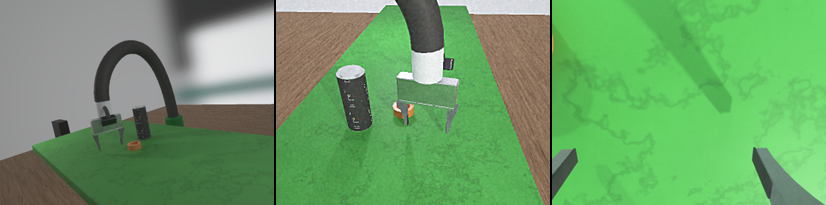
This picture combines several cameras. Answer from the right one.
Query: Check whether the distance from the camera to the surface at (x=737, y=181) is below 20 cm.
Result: Yes.
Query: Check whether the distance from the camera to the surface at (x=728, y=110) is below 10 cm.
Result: No.
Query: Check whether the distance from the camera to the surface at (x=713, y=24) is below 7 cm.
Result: No.
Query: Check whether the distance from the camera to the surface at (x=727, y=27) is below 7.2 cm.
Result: No.
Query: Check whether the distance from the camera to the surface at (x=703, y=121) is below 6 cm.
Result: No.
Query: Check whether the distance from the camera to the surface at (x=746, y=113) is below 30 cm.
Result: Yes.
